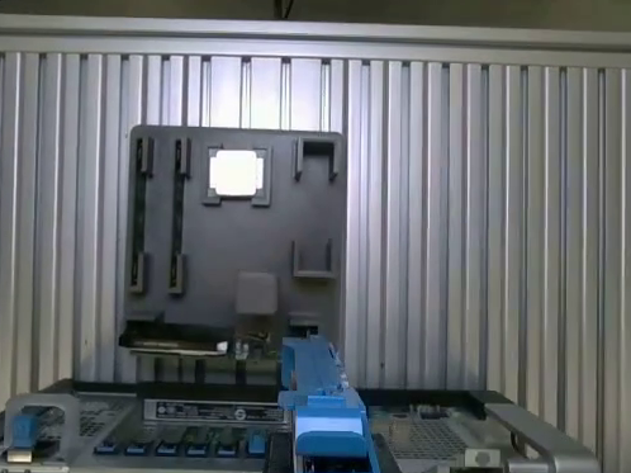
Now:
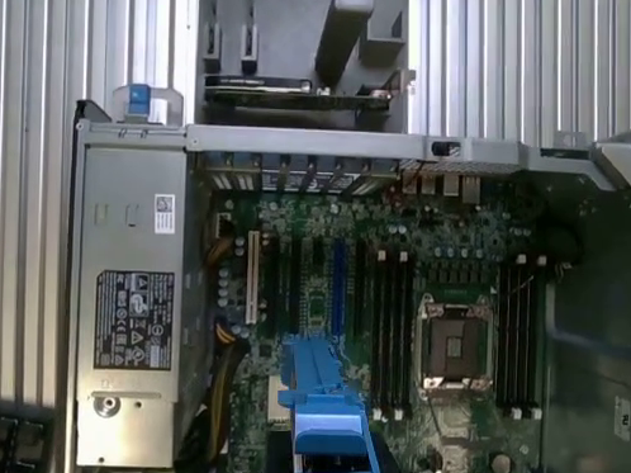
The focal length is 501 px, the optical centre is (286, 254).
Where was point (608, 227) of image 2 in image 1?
out of view
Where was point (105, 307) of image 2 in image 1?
out of view
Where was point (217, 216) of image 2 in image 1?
hidden
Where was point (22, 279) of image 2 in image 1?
out of view
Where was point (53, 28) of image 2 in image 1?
out of view
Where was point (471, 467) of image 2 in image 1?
out of view
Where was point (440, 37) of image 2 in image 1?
[379, 250]
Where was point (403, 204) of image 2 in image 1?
hidden
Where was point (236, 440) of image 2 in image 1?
out of view
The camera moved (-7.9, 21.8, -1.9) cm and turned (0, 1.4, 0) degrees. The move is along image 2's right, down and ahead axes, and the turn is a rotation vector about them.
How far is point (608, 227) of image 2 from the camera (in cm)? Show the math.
In image 1: out of view, so can't triangulate
Depth ≈ 40.0 cm
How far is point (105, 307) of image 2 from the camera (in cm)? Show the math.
In image 1: out of view, so can't triangulate
Depth ≈ 32.5 cm
